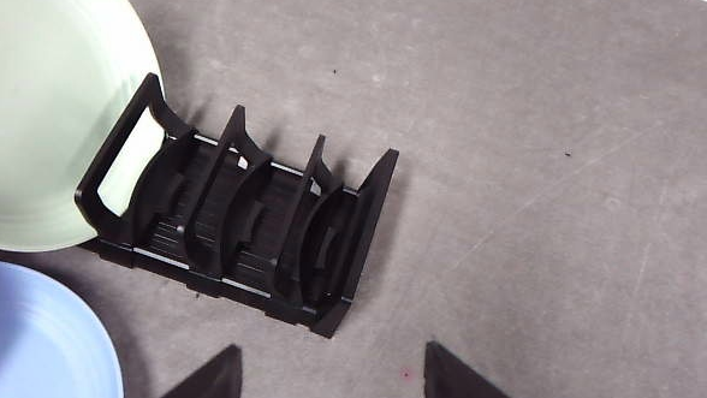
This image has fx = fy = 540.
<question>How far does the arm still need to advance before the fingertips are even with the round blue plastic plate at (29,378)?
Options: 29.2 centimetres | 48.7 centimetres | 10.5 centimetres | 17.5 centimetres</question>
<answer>17.5 centimetres</answer>
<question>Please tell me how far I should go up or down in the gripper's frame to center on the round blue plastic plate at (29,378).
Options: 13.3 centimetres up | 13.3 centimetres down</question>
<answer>13.3 centimetres down</answer>
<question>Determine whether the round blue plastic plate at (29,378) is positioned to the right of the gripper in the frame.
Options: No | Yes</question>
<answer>No</answer>
